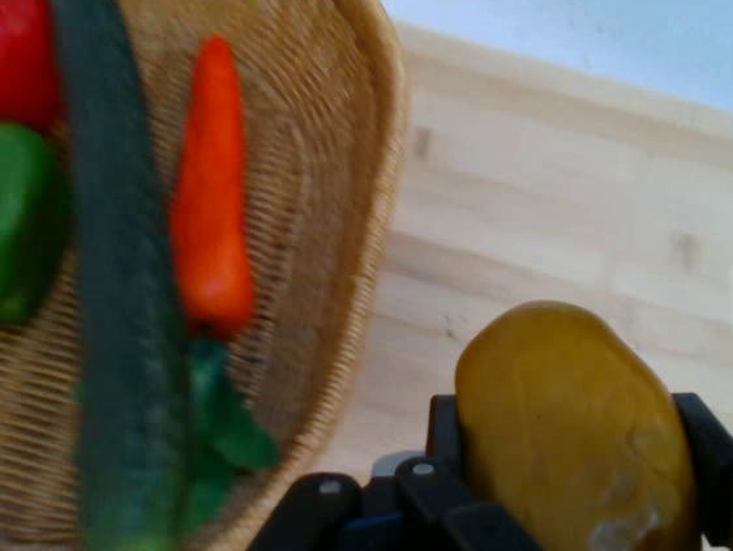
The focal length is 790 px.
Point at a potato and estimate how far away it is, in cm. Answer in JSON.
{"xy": [575, 440], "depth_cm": 15.2}
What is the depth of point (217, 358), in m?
0.34
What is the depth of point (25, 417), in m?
0.35
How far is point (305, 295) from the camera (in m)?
0.38
